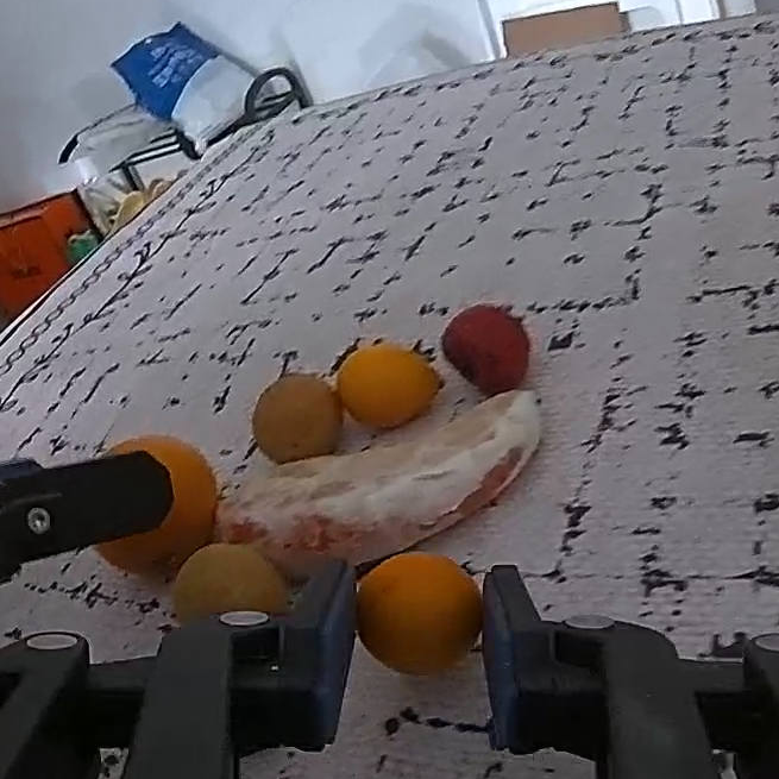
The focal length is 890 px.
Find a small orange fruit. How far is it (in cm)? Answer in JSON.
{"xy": [422, 605], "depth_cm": 12.6}
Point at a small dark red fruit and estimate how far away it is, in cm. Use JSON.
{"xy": [482, 343], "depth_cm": 23.8}
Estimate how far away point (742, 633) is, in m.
0.157
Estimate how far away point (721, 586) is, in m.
0.168
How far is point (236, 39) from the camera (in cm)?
191.8
